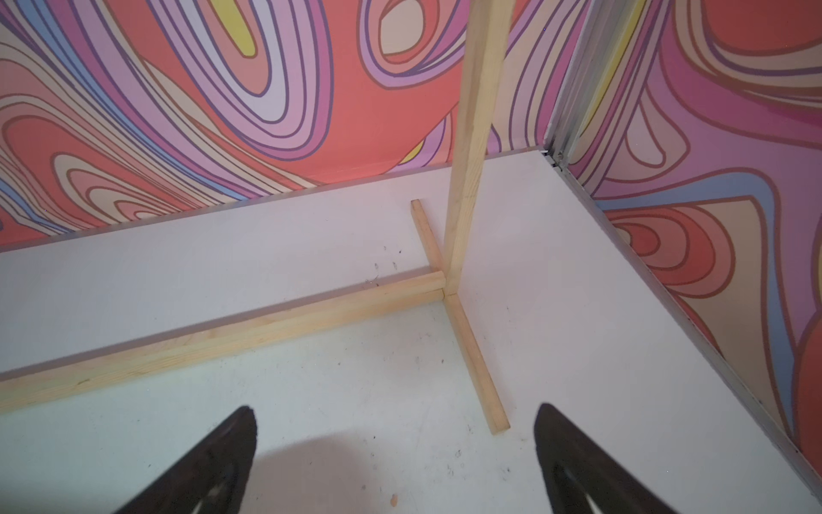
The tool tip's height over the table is 196 mm.
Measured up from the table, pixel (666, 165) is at 65 mm.
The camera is 302 mm above the table.
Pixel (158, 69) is 175 mm above the table.
